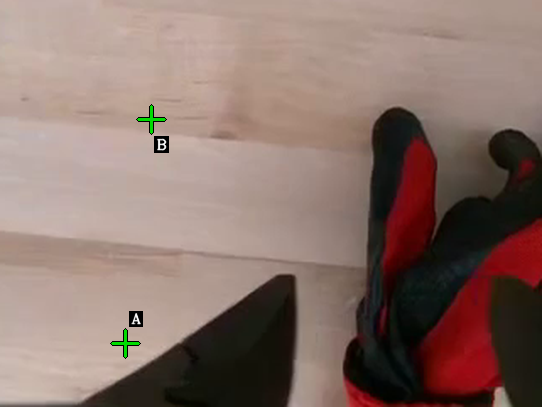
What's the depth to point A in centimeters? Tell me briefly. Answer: 24.0 cm from the camera.
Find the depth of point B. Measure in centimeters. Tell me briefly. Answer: That's 22.3 cm.
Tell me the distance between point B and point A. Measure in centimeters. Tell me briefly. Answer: roughly 9.5 cm
